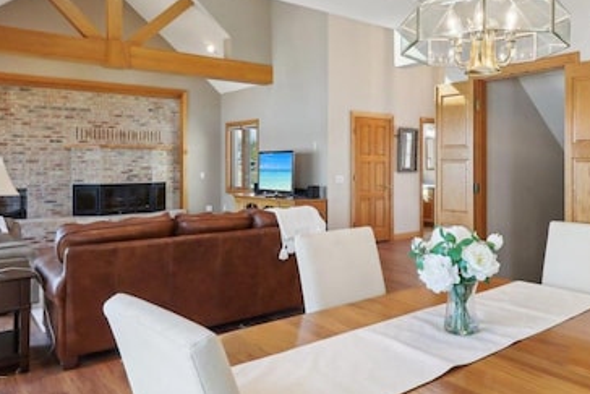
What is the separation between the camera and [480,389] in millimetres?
1206

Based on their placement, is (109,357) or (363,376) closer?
(363,376)

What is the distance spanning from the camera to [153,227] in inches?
135

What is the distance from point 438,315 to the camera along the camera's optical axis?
179 cm

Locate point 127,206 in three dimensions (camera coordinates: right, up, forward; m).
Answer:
(-2.96, -0.16, 9.39)

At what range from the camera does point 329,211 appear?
7.39 metres

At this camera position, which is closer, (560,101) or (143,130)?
(560,101)

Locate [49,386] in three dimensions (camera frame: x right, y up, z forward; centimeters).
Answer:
(-134, -105, 300)

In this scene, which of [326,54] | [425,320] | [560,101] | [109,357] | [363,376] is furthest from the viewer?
[326,54]

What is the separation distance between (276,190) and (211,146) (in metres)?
2.63

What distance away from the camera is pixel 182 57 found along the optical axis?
301 inches

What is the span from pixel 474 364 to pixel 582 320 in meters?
0.61

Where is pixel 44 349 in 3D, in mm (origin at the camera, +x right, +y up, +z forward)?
(-1644, -1008, 3592)

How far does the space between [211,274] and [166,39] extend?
25.1ft

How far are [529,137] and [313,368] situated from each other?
4.25 m

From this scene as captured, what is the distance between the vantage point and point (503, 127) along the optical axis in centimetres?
454

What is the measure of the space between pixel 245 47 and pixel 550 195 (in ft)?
17.7

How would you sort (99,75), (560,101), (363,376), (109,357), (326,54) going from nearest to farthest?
(363,376) < (109,357) < (560,101) < (326,54) < (99,75)

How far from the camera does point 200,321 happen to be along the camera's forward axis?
3.60 meters

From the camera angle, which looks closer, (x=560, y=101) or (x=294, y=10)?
(x=560, y=101)

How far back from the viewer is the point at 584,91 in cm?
345

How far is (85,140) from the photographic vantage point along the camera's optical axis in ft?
29.9

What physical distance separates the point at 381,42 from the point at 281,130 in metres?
2.16
